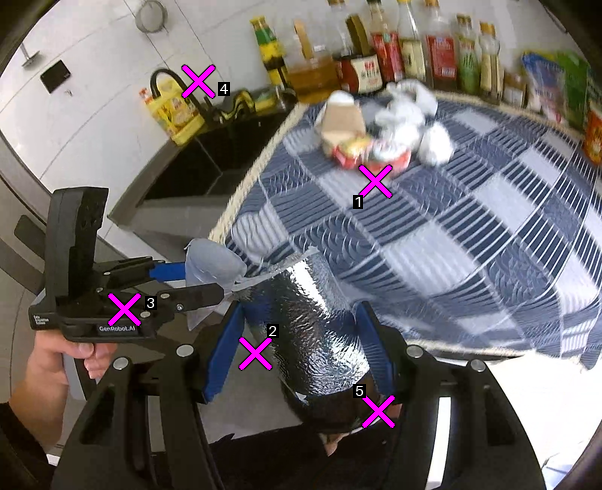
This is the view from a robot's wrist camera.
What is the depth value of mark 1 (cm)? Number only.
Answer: 28.0
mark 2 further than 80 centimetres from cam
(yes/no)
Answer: yes
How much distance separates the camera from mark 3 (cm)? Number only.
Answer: 11.8
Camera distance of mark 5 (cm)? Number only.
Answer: 39.2
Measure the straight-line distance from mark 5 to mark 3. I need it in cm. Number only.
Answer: 50.5
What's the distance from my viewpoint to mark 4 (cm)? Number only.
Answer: 60.3
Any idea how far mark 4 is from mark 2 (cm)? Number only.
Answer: 124.3
